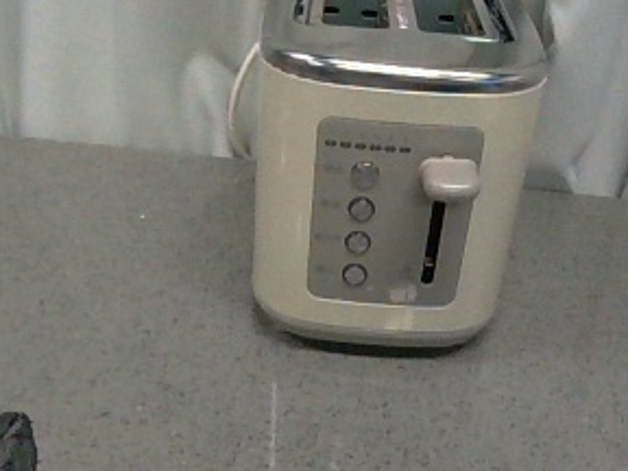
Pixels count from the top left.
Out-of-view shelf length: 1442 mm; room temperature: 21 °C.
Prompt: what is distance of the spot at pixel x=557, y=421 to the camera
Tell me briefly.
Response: 0.48m, roughly.

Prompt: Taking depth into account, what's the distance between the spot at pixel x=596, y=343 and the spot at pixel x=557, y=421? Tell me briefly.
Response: It's about 0.09m.

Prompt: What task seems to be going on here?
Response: Possibly approaching or operating a toaster

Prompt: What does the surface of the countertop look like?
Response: It is grey with small, fine speckles.

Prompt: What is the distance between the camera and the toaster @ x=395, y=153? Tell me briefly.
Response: Maybe 0.44m.

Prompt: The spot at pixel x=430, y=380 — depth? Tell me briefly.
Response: The spot at pixel x=430, y=380 sits about 0.51m away.

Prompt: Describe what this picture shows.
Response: A cream-coloured toaster with a silver top rim stands on a speckled grey counter in front of pale, curtain-like fabric.

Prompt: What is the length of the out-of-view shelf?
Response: The out-of-view shelf is 1442 mm long.

